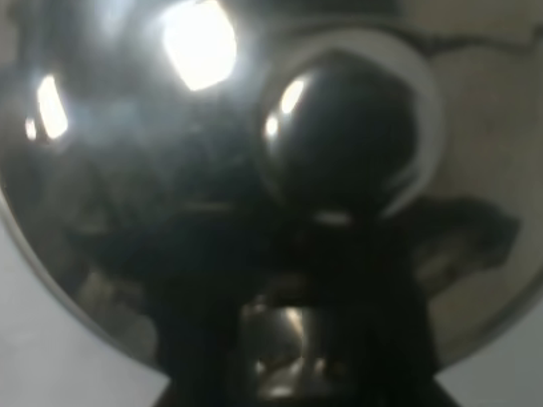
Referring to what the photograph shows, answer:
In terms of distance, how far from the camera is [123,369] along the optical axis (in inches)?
9.38

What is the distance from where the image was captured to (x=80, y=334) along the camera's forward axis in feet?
0.767

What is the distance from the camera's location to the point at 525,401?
0.278 metres

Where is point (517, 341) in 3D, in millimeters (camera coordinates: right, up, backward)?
(82, -46, -276)

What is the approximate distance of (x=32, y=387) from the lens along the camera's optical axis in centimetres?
23.2

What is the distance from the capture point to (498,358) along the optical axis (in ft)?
0.899

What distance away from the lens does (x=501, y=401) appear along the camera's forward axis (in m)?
0.275

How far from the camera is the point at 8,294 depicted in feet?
0.746

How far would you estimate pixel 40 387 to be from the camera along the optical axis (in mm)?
232

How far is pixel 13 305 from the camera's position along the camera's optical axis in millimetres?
228
